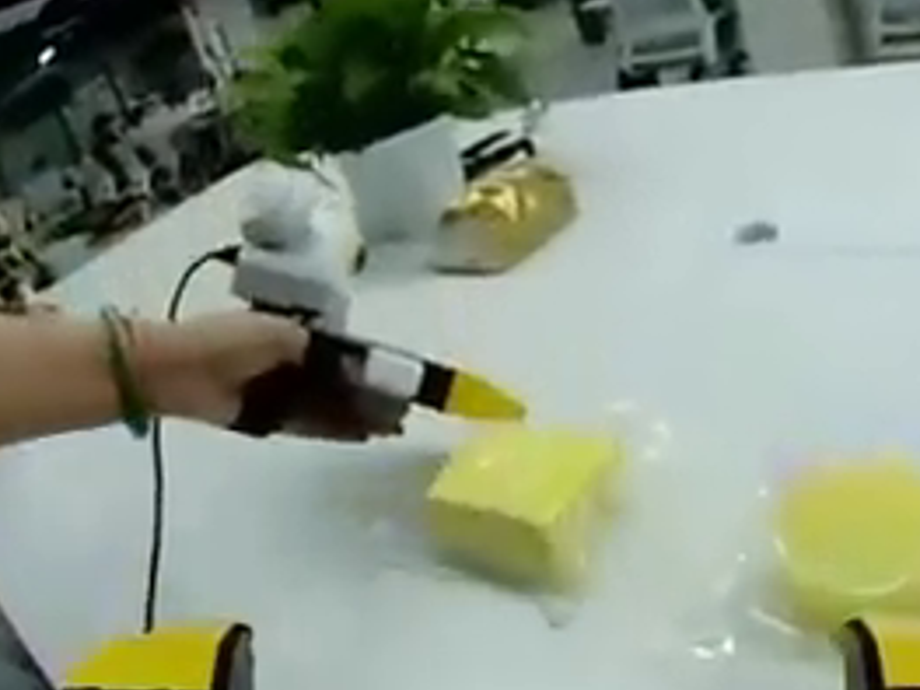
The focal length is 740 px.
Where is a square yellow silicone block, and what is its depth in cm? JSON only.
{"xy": [519, 502], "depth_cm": 35.5}
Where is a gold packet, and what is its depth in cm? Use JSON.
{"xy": [508, 208], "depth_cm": 72.1}
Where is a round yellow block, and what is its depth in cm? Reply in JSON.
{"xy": [862, 530], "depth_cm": 27.2}
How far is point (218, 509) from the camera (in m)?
0.50
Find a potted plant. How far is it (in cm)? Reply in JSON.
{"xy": [376, 75], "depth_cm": 76.8}
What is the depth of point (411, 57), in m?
0.80
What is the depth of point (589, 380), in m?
0.51
